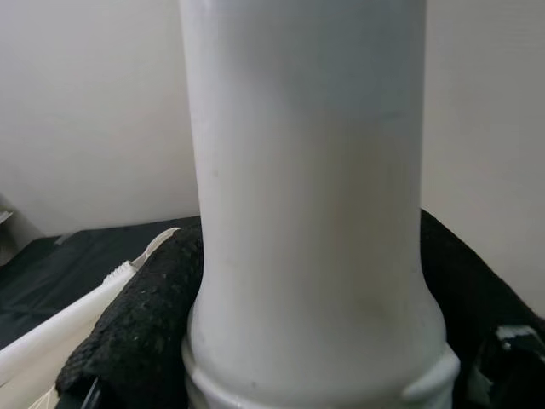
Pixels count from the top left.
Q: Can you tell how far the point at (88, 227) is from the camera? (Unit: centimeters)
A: Approximately 84.6 cm
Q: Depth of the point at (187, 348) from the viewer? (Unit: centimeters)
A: Approximately 6.0 cm
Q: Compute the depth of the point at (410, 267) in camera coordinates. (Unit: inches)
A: Approximately 2.4 in
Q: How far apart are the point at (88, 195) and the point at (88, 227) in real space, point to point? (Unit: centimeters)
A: Approximately 10.5 cm
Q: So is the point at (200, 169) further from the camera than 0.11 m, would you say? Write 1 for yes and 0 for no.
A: 0
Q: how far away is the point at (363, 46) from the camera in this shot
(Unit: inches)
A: Approximately 2.4 in
